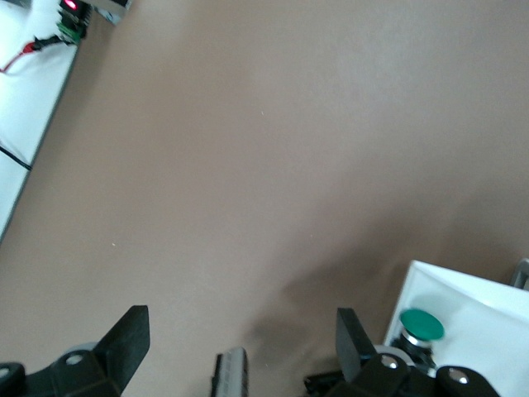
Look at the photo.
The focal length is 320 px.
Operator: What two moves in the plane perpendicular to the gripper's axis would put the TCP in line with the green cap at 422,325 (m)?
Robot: 0.161 m to the right, then 0.076 m down
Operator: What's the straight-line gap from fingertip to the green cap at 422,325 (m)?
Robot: 0.221 m
